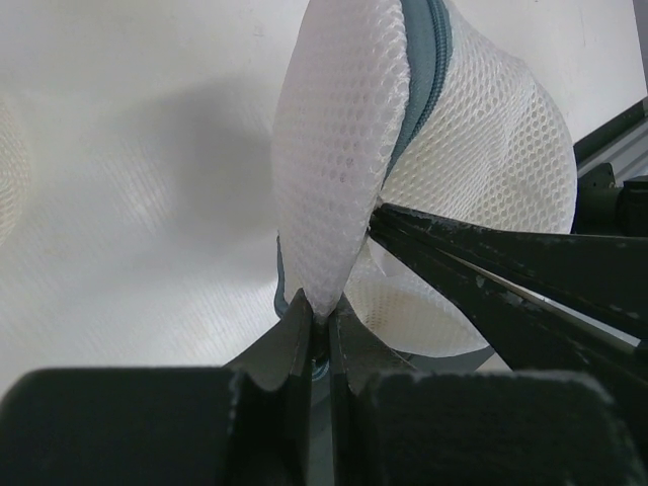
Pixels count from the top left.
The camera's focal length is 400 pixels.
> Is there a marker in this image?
no
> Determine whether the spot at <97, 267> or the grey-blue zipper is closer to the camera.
In this photo, of the spot at <97, 267> and the grey-blue zipper, the one closer to the camera is the grey-blue zipper.
